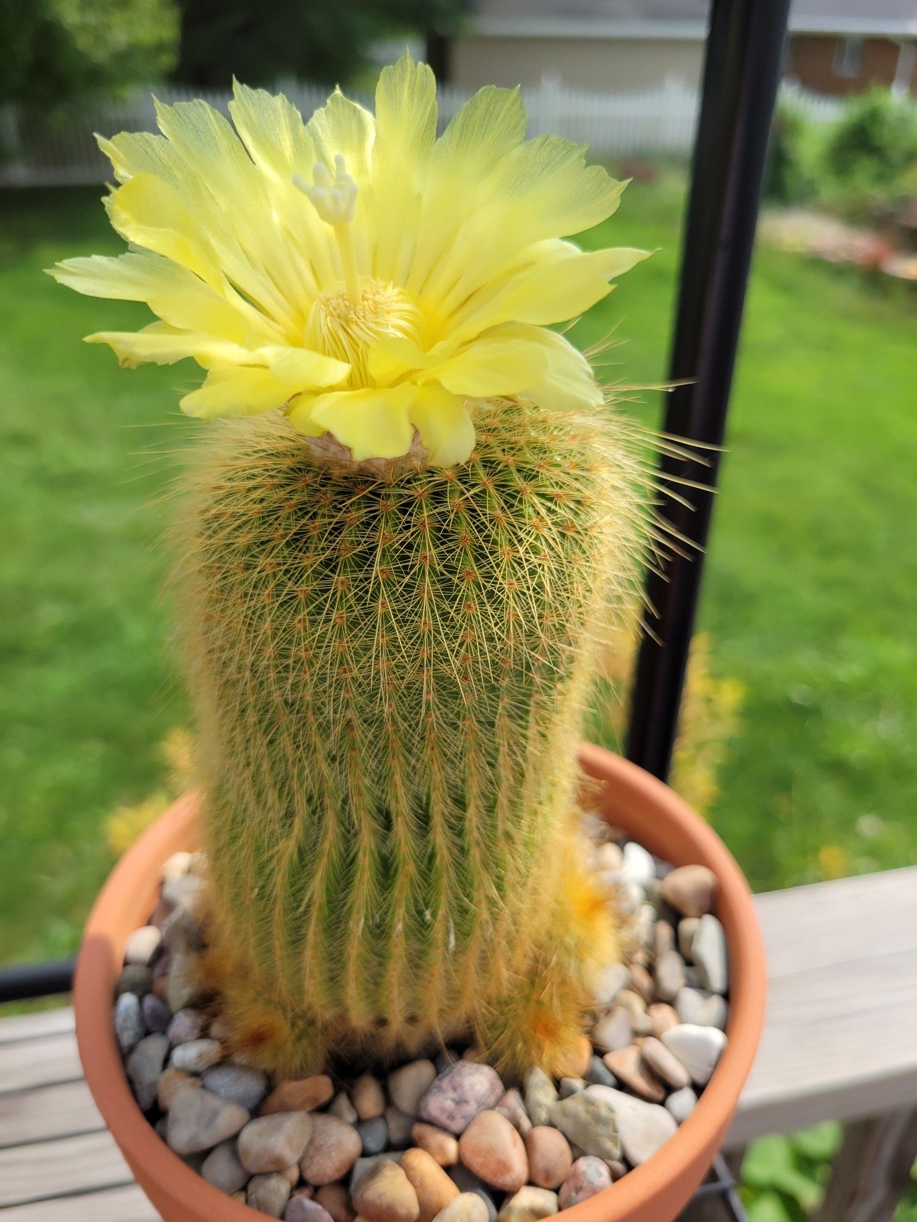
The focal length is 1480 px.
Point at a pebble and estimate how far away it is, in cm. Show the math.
Position in the image: (636, 1123)
Edges: (589, 1086), (659, 1146)
Size in pixels = √((659 - 589)² + (1146 - 1086)²) = 92 px
Real size ≈ 2.0 cm
Depth = focal length · real size / size in pixels = 1480 · 2.0 / 92 = 32.2 cm
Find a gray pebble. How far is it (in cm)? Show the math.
Position in the image: (711, 954)
Edges: (707, 913), (716, 992)
Size in pixels = √((716 - 707)² + (992 - 913)²) = 80 px
Real size ≈ 1.9 cm
Depth = focal length · real size / size in pixels = 1480 · 1.9 / 80 = 35.1 cm
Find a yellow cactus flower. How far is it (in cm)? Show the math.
Position in the image: (359, 260)
Edges: (56, 265), (623, 270)
Size in pixels = √((623 - 56)² + (270 - 265)²) = 567 px
Real size ≈ 10.1 cm
Depth = focal length · real size / size in pixels = 1480 · 10.1 / 567 = 26.4 cm
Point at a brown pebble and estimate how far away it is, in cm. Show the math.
Position in the image: (494, 1151)
Edges: (474, 1117), (517, 1189)
Size in pixels = √((517 - 474)² + (1189 - 1117)²) = 84 px
Real size ≈ 1.8 cm
Depth = focal length · real size / size in pixels = 1480 · 1.8 / 84 = 31.7 cm
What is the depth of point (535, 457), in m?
0.287
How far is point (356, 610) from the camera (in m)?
0.272
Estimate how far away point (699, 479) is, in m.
0.375
